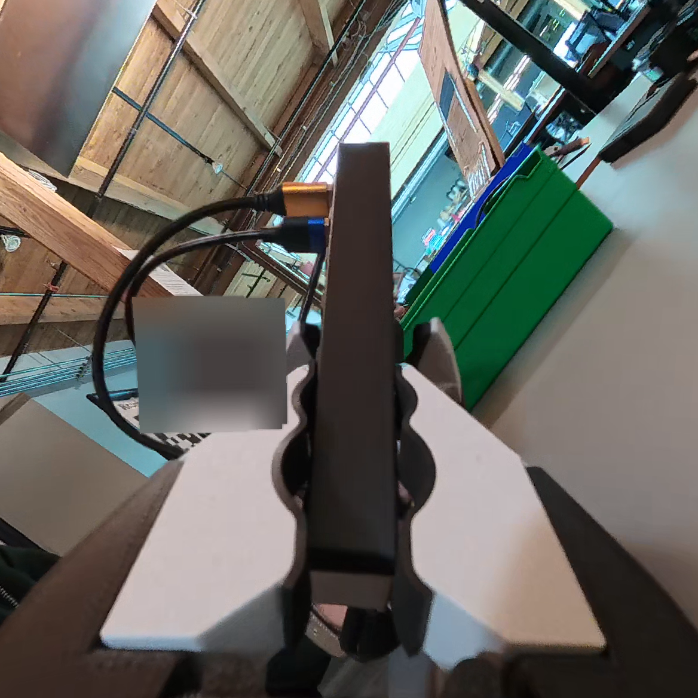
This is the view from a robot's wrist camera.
**What depth does the camera see the point at (230, 52) at? Round it. Spell it out.**
Four hundred ninety-four centimetres.

**How far off is the point at (220, 520) from whoever took this picture? Round it. Spell it out.**
Eight centimetres.

**Depth check: is the point at (468, 456) in front of the point at (529, 442) from the camera's point of view?**
Yes.

**what is distance of the point at (591, 237) to the camera
Round it. Spell it out.**
Forty-six centimetres.

**Not the pixel distance, the real one: how far is the point at (220, 520) from the point at (391, 327)? Round it. Spell it out.**
Eight centimetres.

**Out of the point at (391, 327) and the point at (169, 614), which is closer in?**
The point at (169, 614).

**Distance between the point at (230, 52) and the point at (468, 456) please
Round it. Spell it out.**
Five hundred sixty-nine centimetres.

